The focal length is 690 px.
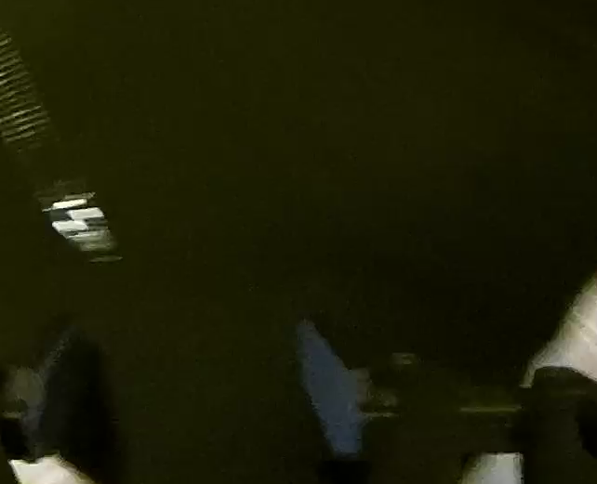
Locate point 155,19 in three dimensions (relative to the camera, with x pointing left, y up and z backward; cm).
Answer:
(4.8, 7.6, -22.6)

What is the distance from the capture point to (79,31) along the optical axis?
222 mm

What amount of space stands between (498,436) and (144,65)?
16.9 centimetres

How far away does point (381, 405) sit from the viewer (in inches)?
4.08

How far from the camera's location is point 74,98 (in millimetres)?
214

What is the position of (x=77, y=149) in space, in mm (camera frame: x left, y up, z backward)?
(69, 29, -209)

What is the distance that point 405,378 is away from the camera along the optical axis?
11.3 centimetres

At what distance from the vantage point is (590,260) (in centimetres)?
22.8

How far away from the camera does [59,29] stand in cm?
22.2

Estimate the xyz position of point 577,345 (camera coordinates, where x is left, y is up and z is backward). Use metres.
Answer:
(-0.095, -0.036, -0.220)

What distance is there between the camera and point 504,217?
8.81 inches

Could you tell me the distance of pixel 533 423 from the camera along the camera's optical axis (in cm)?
9.6

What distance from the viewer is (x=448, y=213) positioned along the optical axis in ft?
0.72

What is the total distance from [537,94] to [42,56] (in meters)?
0.17
